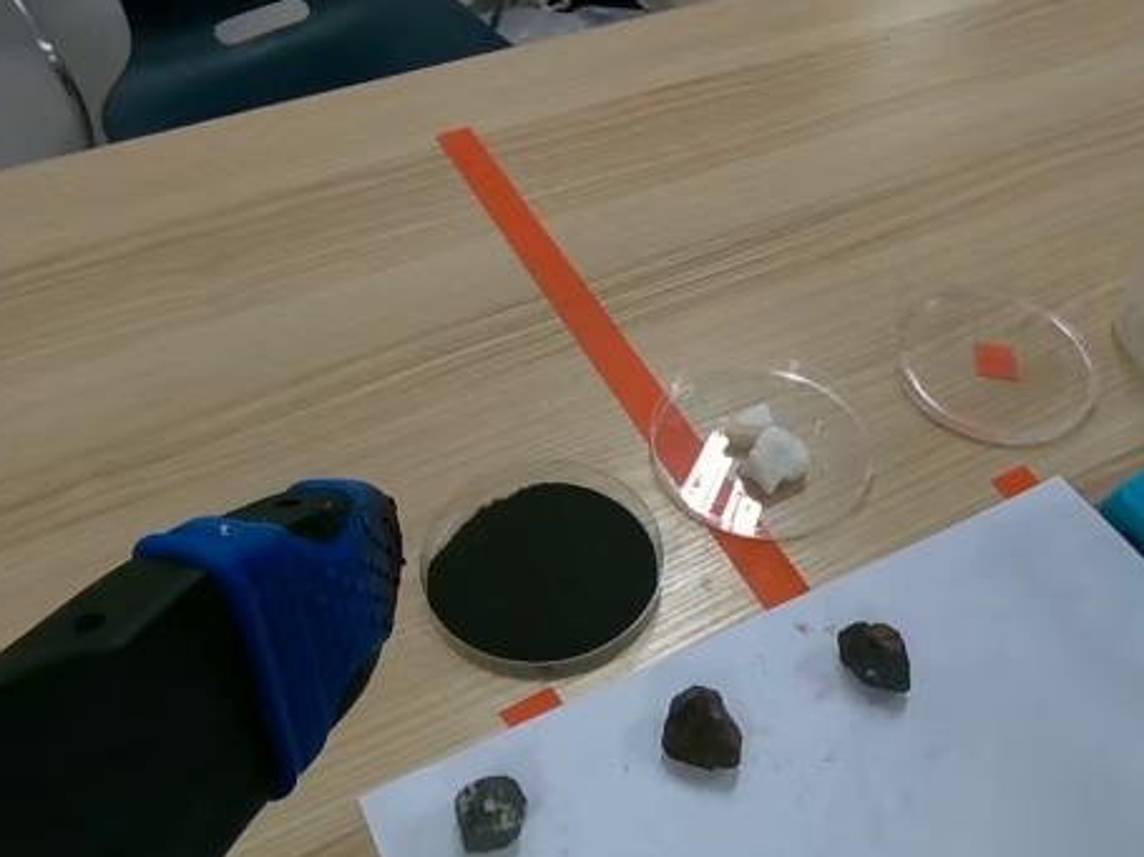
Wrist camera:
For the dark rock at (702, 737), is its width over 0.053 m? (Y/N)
N.
